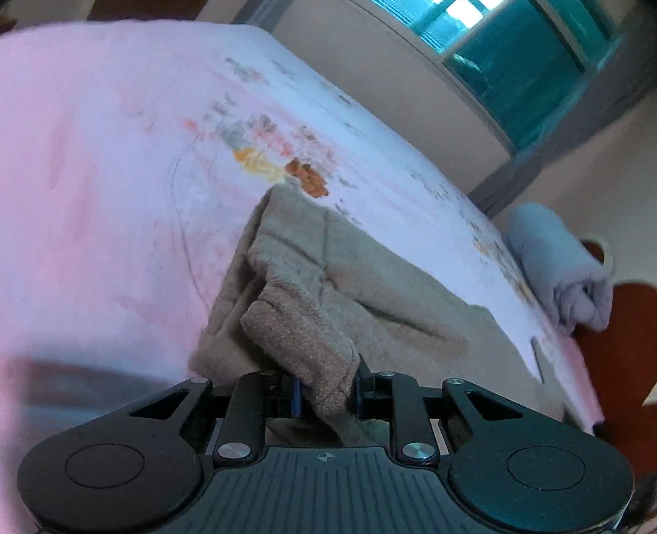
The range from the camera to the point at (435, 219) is fifty-eight centimetres.
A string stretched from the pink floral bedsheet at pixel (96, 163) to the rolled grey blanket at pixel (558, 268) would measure one hundred thirty-two centimetres.
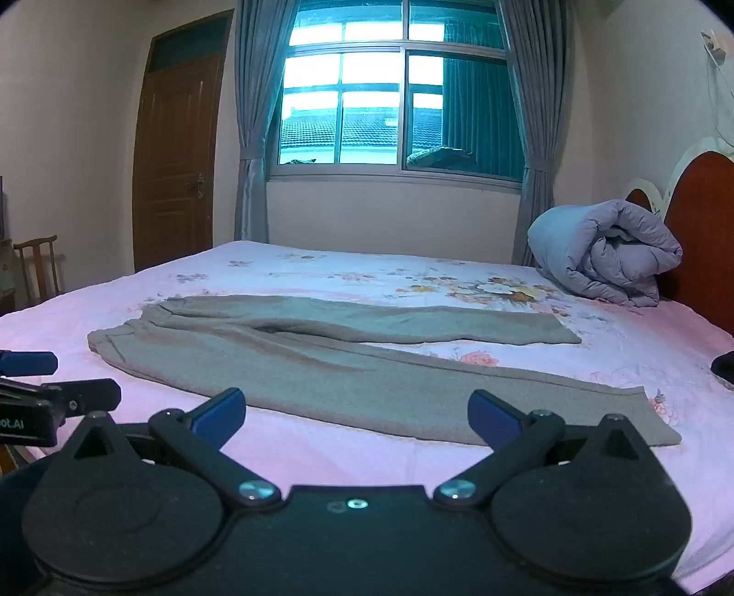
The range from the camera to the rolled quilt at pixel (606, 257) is eighty-nine centimetres.
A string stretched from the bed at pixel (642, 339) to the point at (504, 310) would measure thirty-seven centimetres.
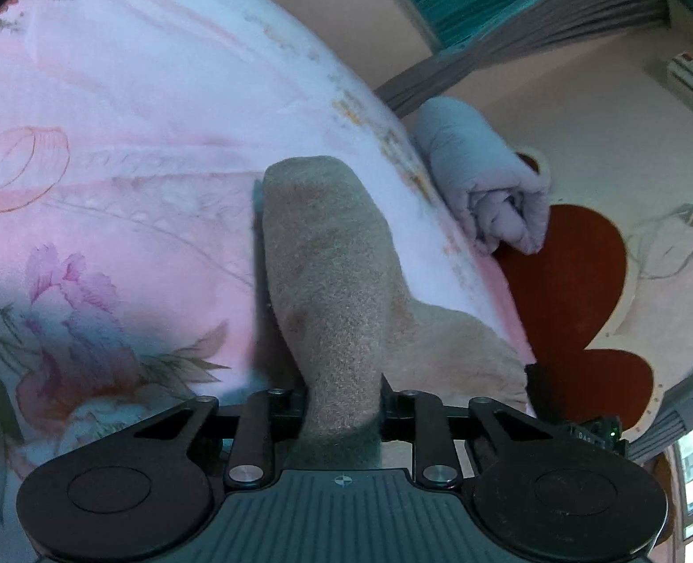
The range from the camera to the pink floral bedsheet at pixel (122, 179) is eleven centimetres.
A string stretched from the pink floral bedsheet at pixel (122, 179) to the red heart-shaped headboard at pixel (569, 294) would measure one hundred thirty-five centimetres.
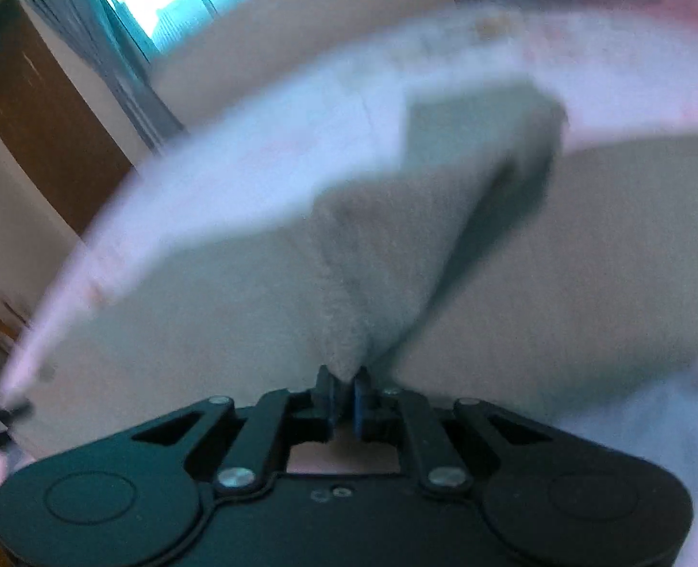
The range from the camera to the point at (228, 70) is one hundred forty-nine centimetres.
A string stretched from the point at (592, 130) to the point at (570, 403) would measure twenty-four centimetres.
